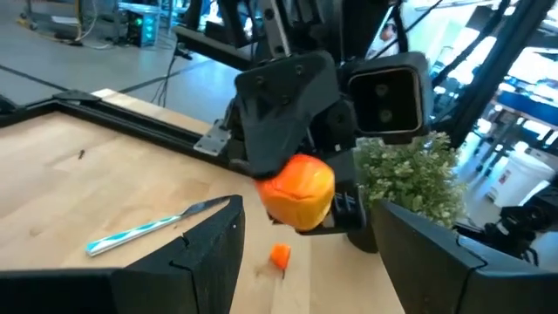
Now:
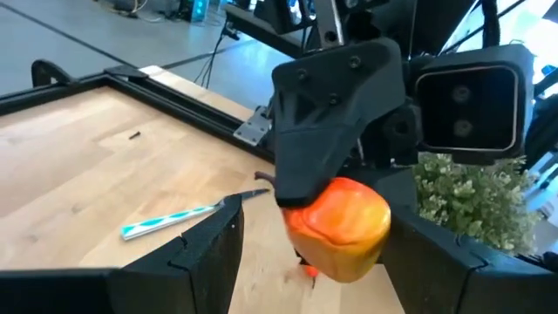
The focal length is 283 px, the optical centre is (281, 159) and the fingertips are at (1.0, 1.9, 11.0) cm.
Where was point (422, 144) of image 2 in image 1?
[357, 130]
